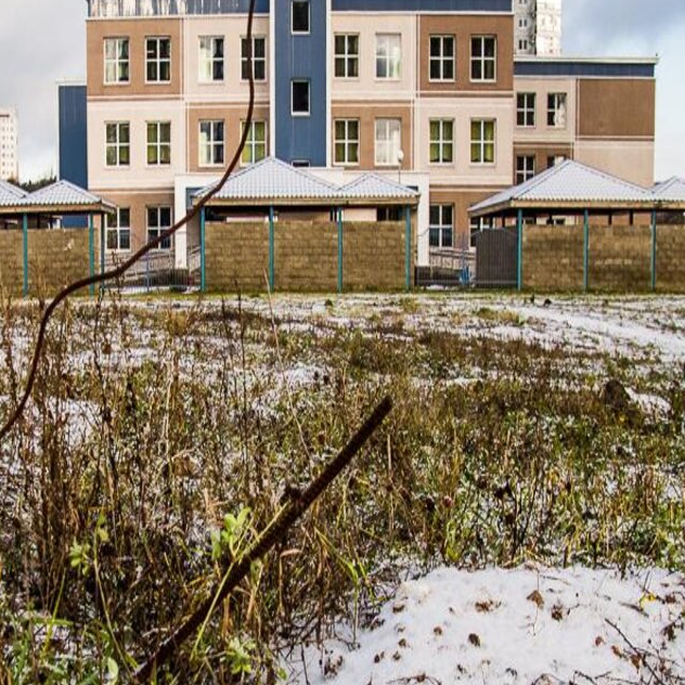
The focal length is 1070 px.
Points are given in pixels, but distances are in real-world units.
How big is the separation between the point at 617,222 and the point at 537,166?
738 inches

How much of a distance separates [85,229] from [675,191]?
1777 cm

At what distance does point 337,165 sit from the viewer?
152 ft

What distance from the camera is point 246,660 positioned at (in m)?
2.89

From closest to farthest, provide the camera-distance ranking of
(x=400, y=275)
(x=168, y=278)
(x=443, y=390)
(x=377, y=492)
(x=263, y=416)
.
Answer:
(x=377, y=492) → (x=263, y=416) → (x=443, y=390) → (x=400, y=275) → (x=168, y=278)

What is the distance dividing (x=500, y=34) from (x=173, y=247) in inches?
661

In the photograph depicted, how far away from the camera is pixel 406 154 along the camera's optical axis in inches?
1840

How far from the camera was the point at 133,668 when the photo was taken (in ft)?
9.85

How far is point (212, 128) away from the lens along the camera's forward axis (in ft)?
151

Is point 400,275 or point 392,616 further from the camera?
point 400,275

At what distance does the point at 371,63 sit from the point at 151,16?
941 cm

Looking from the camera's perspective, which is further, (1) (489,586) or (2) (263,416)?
(2) (263,416)

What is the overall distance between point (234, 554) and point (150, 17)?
45.1 metres

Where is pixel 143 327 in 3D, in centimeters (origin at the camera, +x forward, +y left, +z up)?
(1224, 229, 17)

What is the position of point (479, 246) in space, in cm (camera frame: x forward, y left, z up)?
(3551, -436, 305)

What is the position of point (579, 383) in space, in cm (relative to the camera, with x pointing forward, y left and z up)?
(1035, -221, -40)

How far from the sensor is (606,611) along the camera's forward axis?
3.59 metres

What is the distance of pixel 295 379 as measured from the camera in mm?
8255

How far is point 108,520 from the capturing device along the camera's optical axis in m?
3.70

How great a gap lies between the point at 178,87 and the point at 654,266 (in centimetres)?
2205

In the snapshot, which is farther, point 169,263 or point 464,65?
point 464,65

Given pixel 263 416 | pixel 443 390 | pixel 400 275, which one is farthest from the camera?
pixel 400 275

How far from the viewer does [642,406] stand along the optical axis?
28.3 feet
